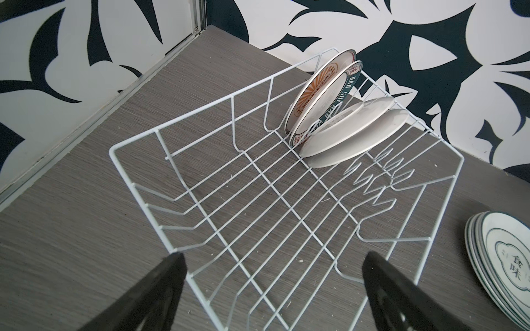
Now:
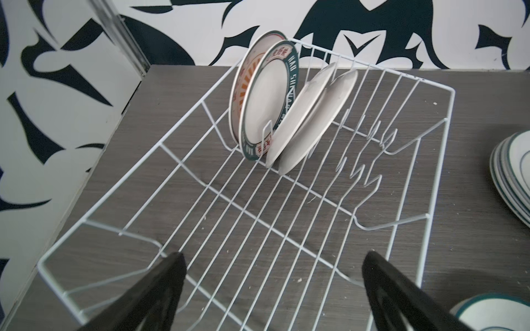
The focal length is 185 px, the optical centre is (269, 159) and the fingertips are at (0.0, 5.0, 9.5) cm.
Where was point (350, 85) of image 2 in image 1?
[400, 123]
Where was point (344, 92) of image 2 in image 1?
[393, 126]
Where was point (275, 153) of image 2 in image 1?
[317, 149]
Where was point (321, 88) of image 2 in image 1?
[377, 115]
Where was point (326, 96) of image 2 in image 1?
[374, 123]
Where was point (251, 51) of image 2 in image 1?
[335, 58]
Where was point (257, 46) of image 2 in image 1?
[339, 56]
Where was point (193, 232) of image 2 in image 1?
[220, 187]
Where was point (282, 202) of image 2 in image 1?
[303, 192]
